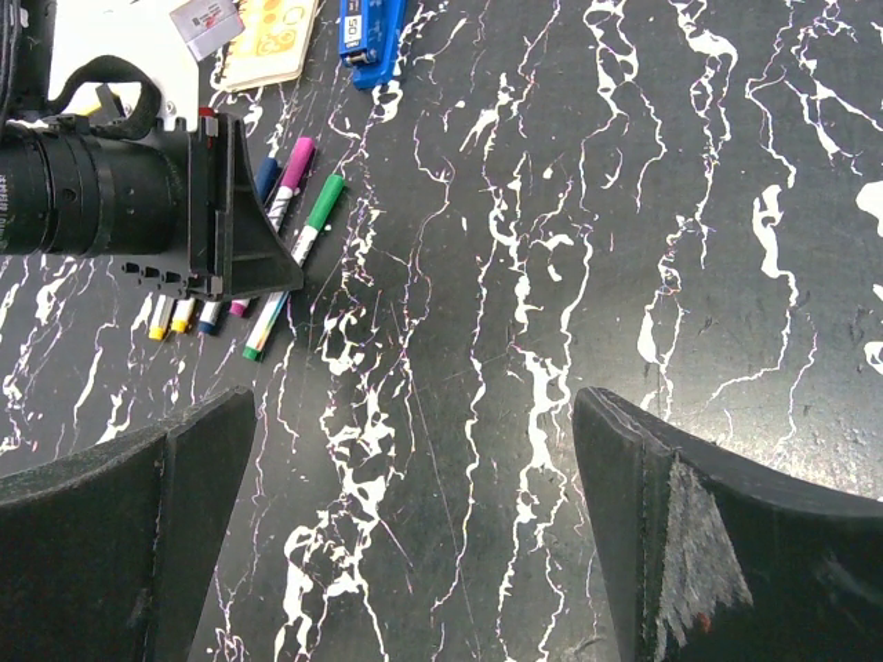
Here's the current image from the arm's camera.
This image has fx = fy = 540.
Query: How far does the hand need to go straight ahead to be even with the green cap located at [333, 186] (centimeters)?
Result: About 24.2 centimeters
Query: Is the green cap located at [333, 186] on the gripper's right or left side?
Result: Left
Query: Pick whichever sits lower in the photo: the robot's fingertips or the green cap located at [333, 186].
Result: The robot's fingertips
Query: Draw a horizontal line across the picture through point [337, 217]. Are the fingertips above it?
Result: No
